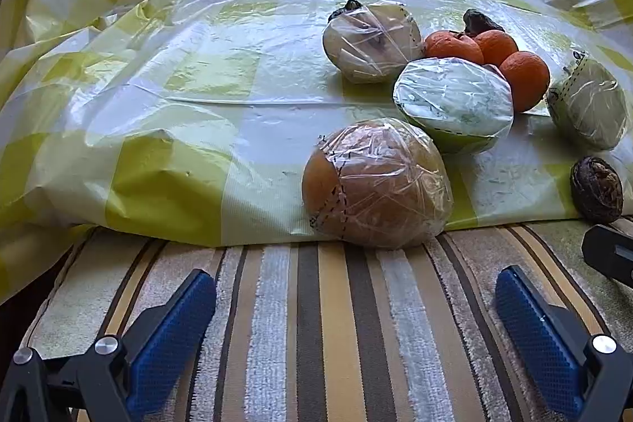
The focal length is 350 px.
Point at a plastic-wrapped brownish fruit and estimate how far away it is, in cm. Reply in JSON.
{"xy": [374, 183], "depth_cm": 12.5}
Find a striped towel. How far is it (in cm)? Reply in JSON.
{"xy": [331, 365], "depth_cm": 9.2}
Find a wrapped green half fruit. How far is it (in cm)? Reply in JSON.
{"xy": [455, 104], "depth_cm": 15.7}
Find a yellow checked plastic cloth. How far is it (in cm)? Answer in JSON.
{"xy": [186, 74], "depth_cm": 20.2}
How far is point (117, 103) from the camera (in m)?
0.159
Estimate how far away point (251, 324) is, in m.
0.103
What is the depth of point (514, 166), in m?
0.178
